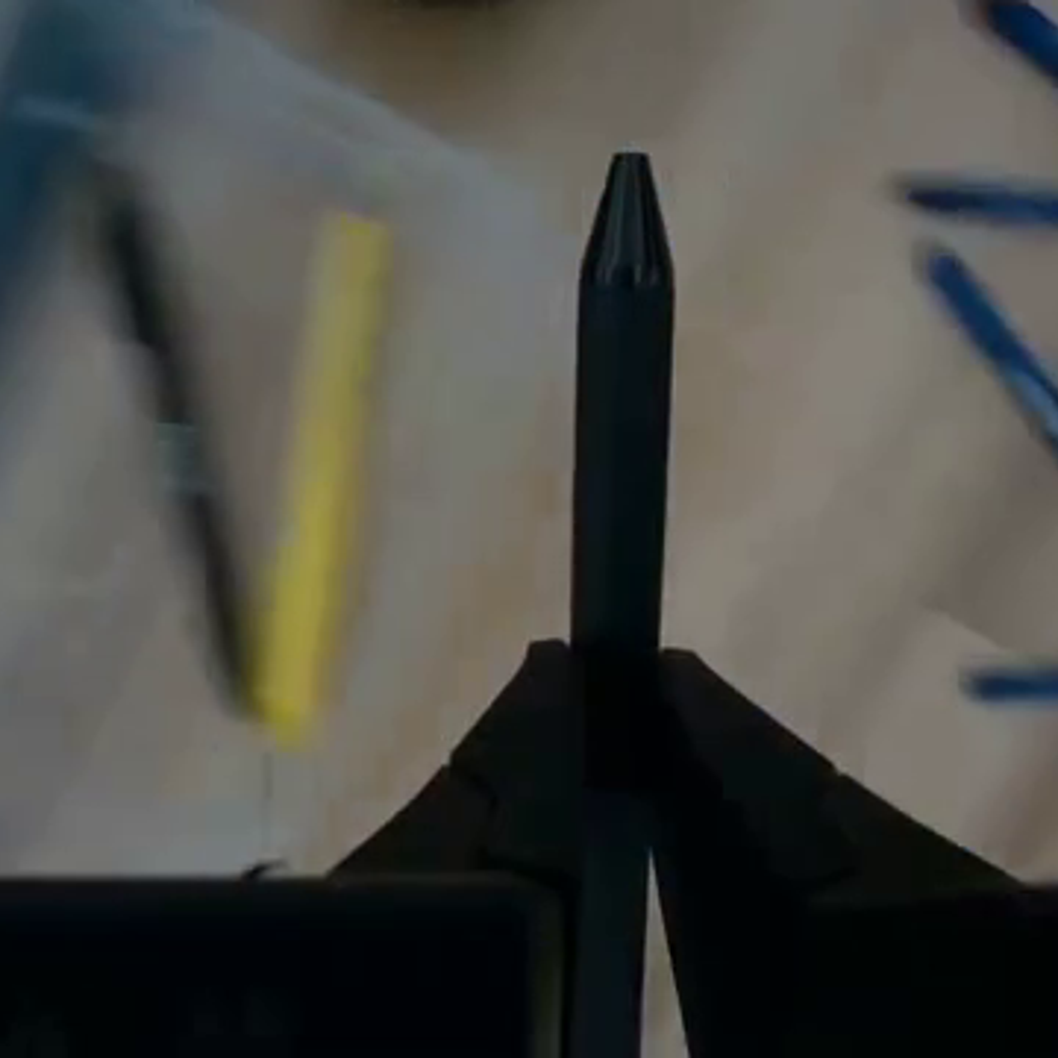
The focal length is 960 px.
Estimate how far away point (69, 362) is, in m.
0.243
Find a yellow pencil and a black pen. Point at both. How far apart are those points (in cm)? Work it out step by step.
Yellow pencil: at (295, 656), depth ≈ 24.6 cm
Black pen: at (133, 248), depth ≈ 23.8 cm
Offset in the image plane ≈ 11.1 cm
Depth offset = 24.6 − 23.8 = 0.8 cm
Straight-line distance = √(offset in the image plane² + depth offset²) = √(11.1² + 0.8²) = 11.1 cm
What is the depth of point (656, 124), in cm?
23.4
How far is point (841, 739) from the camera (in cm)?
25.7
